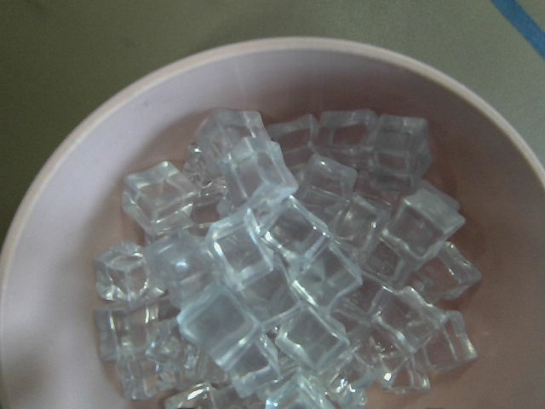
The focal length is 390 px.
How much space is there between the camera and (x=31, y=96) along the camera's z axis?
204mm

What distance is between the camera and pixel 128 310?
177 millimetres

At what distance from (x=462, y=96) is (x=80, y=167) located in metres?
0.12

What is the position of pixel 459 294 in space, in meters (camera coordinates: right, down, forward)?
(0.086, 0.042, 0.182)

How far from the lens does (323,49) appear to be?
118 millimetres

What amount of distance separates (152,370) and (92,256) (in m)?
0.06

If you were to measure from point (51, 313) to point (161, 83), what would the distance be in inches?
3.88

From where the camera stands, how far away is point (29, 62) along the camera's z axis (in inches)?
7.92

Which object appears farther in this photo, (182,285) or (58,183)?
(182,285)

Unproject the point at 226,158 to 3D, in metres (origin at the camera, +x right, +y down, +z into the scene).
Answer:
(-0.019, -0.018, 0.156)

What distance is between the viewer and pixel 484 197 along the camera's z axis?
0.16 metres

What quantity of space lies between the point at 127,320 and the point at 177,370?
33 millimetres

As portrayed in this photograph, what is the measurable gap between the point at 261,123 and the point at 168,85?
5.7 centimetres

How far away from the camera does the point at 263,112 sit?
17.0 cm

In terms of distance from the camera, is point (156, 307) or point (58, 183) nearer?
point (58, 183)

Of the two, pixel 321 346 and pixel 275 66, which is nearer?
pixel 275 66

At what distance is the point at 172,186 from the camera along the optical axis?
17.2cm

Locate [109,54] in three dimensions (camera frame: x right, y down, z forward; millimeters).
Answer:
(-85, -77, 204)

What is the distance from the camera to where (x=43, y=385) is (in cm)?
14.5

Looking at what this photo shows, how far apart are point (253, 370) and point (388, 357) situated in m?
0.06

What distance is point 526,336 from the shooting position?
0.16 m
